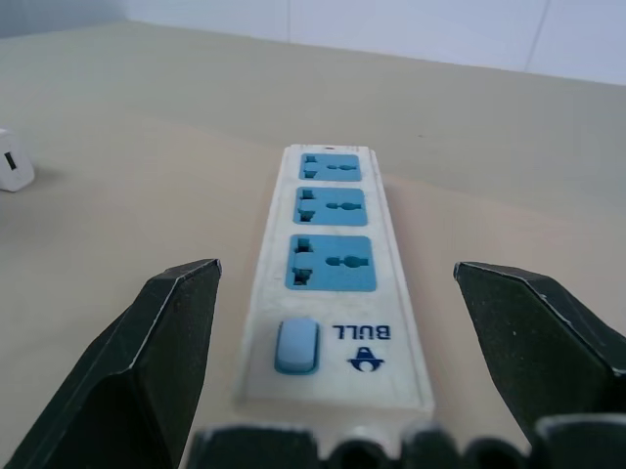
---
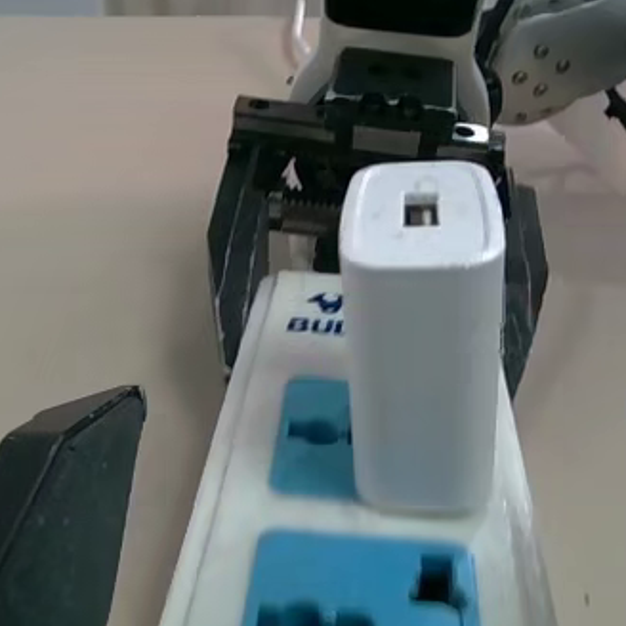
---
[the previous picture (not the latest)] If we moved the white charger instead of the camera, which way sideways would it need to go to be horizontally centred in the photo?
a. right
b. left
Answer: a
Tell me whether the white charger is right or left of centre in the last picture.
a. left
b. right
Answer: b
